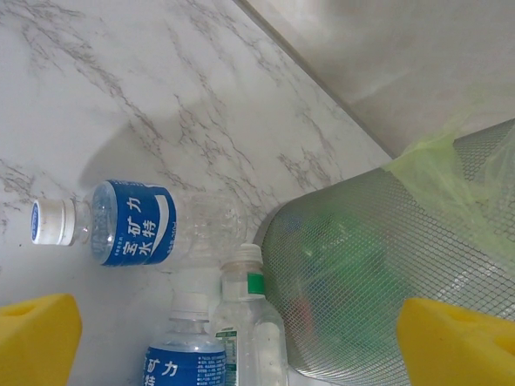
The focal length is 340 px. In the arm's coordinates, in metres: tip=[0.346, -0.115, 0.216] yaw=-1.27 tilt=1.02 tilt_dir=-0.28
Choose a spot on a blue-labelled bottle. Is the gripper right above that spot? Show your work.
Blue-labelled bottle: at (132, 221)
Going straight down, the gripper lands at: (52, 306)
Offset right in the image ≈ 0.026 m
Offset up in the image ≈ 0.056 m
Image right, in the arm's axes = (cos(yaw), sin(yaw)) = (cos(-1.27), sin(-1.27)) = (0.296, -0.955)
Image up, in the arm's axes = (-sin(yaw), cos(yaw)) = (0.955, 0.296)
Move = offset right × image right + offset up × image up = 0.026 × (0.296, -0.955) + 0.056 × (0.955, 0.296) = (0.061, -0.008) m
Target = tip + move = (0.346, -0.115) + (0.061, -0.008) = (0.407, -0.123) m
Length of the move = √(0.061² + (-0.008)²) = 0.062 m
Lined up (within 0.02 m)? 0.062 ≥ 0.02, so no
